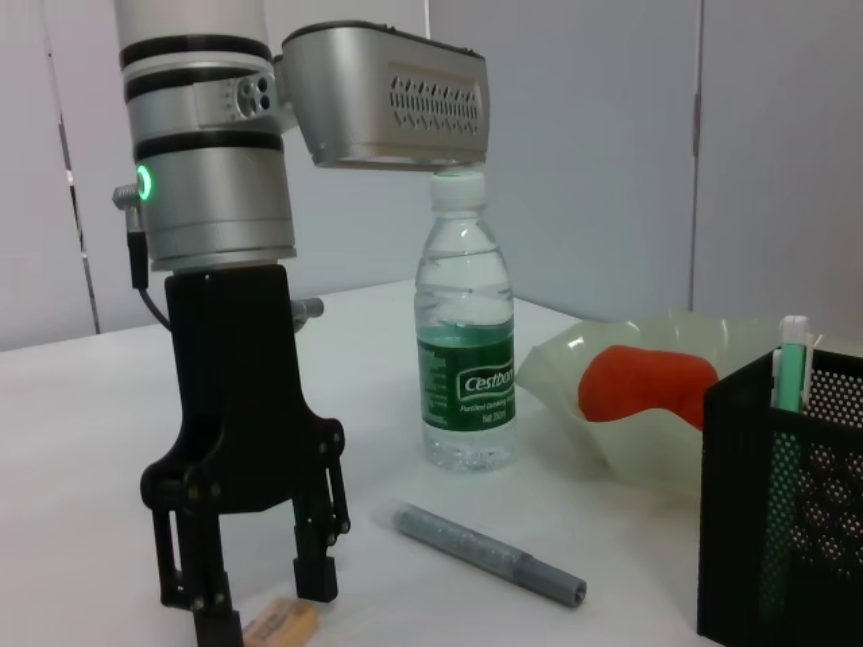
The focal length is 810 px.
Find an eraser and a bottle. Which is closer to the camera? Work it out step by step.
Eraser: at (286, 623), depth ≈ 34.7 cm
Bottle: at (463, 302), depth ≈ 46.7 cm
Depths: 34.7 < 46.7
Answer: eraser
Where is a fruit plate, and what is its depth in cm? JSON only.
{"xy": [651, 450], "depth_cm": 43.6}
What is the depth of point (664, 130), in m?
0.677
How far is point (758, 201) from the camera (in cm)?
61.1
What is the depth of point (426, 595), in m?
0.380
